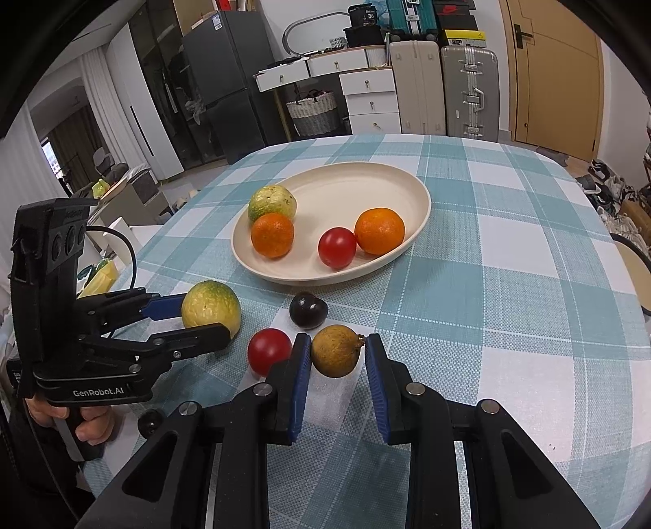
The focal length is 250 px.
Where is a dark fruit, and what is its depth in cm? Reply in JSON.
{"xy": [308, 311], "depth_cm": 16.0}
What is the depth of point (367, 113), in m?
1.348
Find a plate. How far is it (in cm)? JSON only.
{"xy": [335, 193], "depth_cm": 28.0}
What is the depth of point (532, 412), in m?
0.099
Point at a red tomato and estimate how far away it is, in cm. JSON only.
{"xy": [337, 245], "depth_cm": 18.3}
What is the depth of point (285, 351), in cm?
14.3
